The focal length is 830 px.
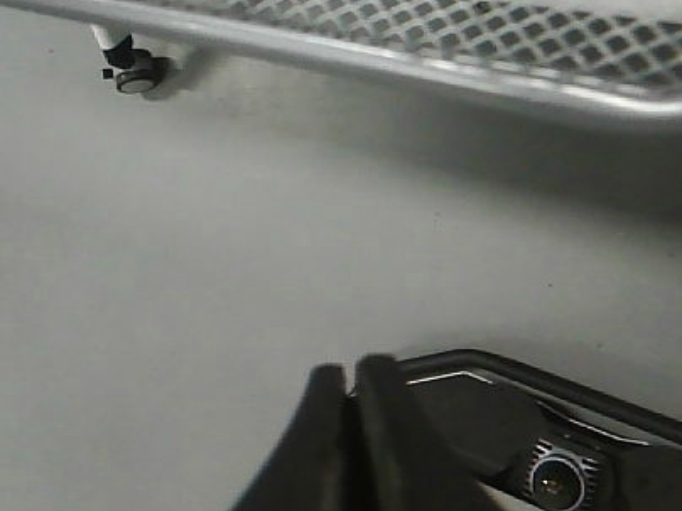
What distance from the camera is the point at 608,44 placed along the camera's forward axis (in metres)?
0.129

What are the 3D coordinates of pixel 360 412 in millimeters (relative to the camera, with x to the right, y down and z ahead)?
(2, 18, 99)

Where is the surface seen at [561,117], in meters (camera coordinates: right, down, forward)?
(0.030, -0.019, 0.114)

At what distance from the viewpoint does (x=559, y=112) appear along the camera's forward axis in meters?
0.113

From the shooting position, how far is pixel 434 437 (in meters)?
0.092

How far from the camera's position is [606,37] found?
0.410 feet

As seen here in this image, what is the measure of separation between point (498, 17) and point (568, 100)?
46 millimetres

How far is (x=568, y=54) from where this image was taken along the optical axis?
0.418ft

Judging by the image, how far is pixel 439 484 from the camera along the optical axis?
82 mm

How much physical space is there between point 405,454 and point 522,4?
0.095m

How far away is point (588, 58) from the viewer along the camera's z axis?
0.415 feet

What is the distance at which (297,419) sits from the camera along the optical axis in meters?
0.098

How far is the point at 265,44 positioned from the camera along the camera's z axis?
0.141 meters

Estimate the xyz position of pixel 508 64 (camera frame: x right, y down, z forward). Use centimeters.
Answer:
(2.5, -2.8, 12.1)
